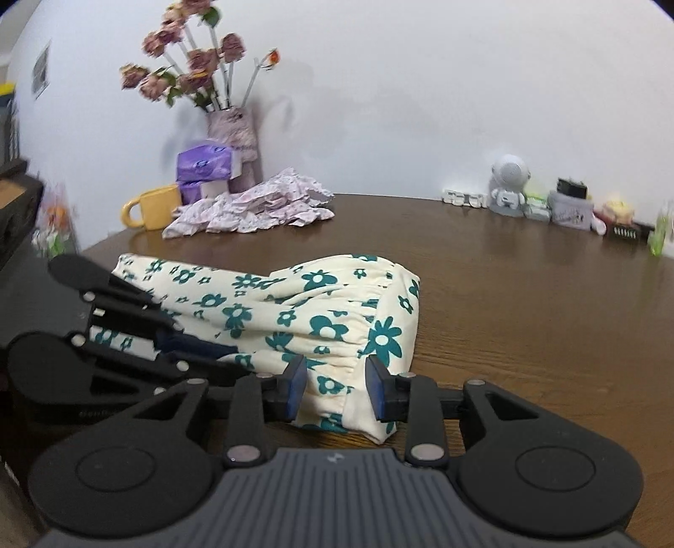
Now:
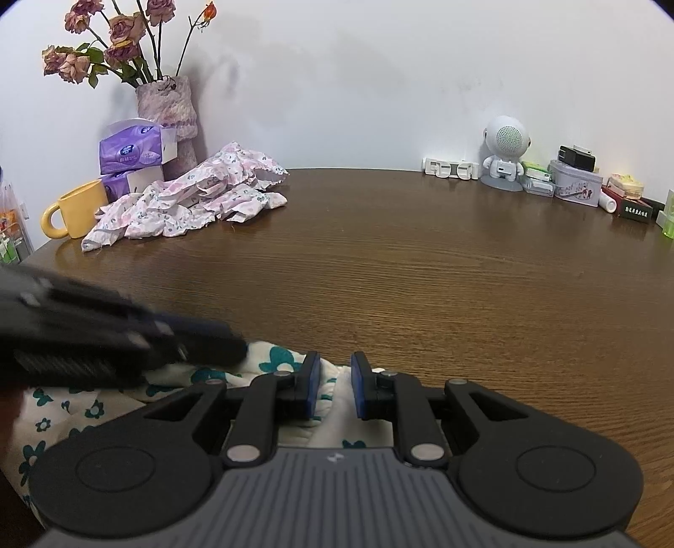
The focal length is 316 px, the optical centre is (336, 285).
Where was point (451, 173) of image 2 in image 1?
[464, 202]
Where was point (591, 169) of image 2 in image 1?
[583, 197]
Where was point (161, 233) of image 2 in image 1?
[236, 229]
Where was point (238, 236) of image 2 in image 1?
[295, 237]
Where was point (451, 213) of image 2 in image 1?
[457, 229]
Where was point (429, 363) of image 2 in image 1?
[424, 302]
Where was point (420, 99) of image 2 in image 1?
[441, 141]
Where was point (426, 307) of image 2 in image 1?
[427, 277]
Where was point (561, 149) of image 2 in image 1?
[559, 181]
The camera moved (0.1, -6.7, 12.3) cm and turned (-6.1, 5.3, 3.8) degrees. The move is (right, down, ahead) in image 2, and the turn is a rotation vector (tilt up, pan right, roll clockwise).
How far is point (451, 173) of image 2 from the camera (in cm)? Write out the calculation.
Match in image 1: (464, 202)
Lens distortion: too large to triangulate
Depth ≈ 52.9 cm
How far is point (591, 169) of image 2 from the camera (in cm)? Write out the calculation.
Match in image 1: (583, 197)
Lens distortion: too large to triangulate
Depth ≈ 42.1 cm
